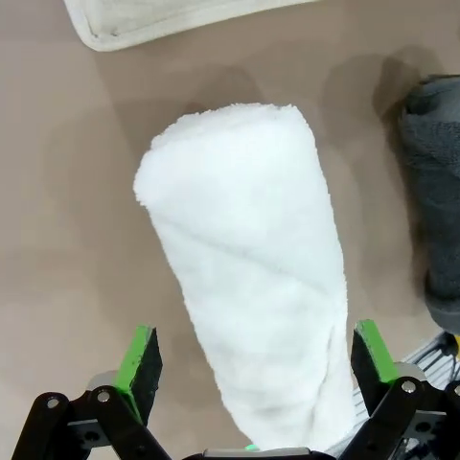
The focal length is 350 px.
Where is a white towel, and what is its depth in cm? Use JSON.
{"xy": [251, 269], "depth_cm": 14.9}
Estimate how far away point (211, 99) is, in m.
0.19
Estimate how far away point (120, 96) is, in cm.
17.1
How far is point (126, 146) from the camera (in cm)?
18.0
